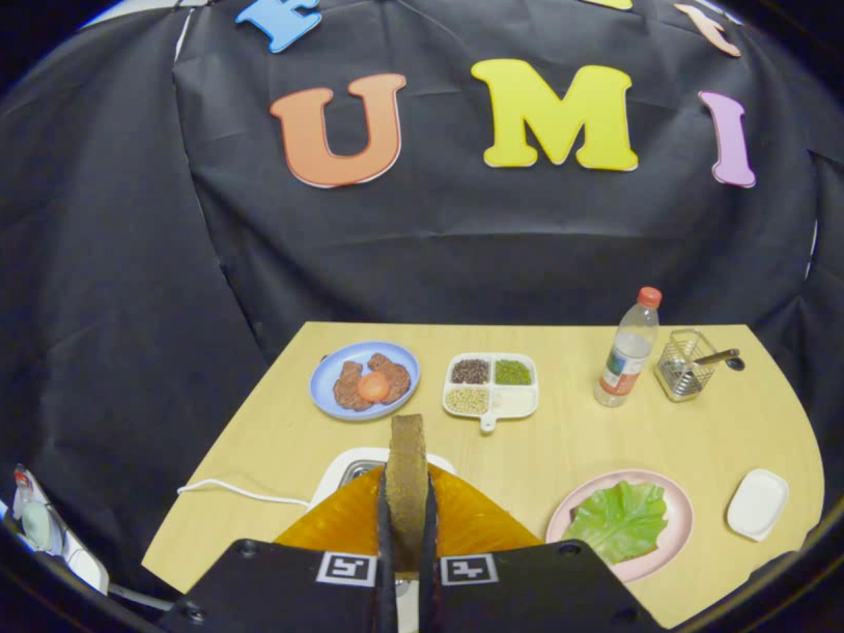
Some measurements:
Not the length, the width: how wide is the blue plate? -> Approximately 199 mm
